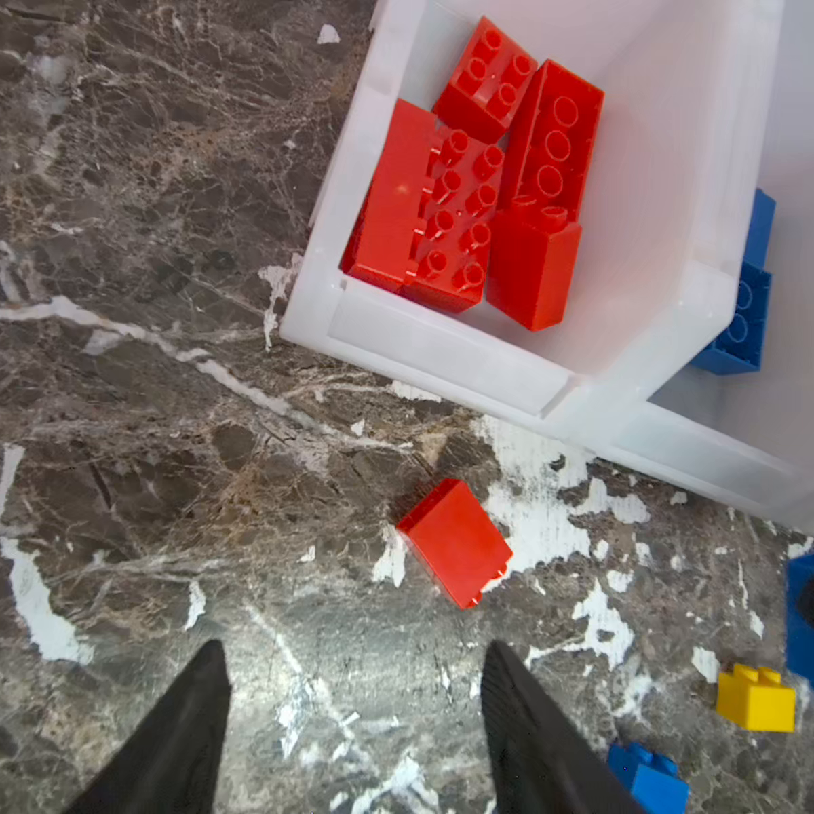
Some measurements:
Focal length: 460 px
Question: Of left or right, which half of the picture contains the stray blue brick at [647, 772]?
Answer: right

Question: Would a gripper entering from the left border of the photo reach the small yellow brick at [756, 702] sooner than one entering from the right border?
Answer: no

